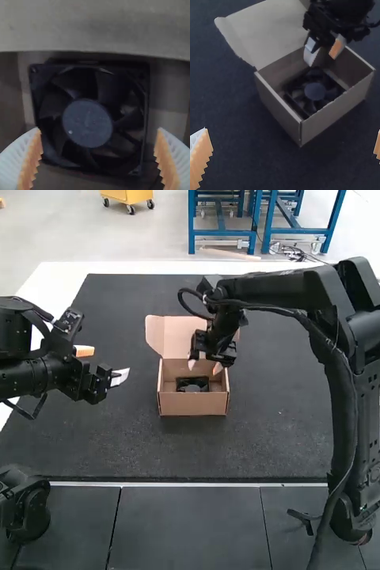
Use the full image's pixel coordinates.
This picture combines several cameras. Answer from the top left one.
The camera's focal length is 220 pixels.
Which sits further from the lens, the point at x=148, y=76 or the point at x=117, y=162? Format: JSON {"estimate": "point at x=117, y=162"}
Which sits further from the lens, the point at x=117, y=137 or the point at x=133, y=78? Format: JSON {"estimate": "point at x=117, y=137"}
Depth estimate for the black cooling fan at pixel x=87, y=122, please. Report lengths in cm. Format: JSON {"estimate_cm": 17.5}
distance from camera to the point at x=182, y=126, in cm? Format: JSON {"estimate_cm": 17.9}
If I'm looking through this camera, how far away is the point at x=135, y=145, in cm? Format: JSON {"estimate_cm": 17.4}
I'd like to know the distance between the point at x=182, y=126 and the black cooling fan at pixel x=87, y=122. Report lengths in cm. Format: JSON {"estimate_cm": 8.3}
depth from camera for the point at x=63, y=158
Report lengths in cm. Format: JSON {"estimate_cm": 19.7}
